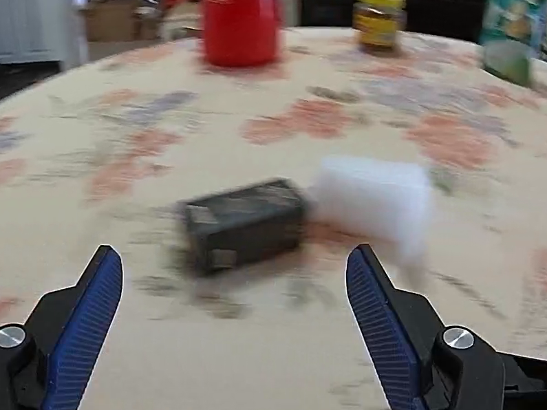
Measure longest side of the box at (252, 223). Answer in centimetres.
8.3 cm
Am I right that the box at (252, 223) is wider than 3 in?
no
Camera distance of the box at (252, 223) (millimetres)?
273 mm
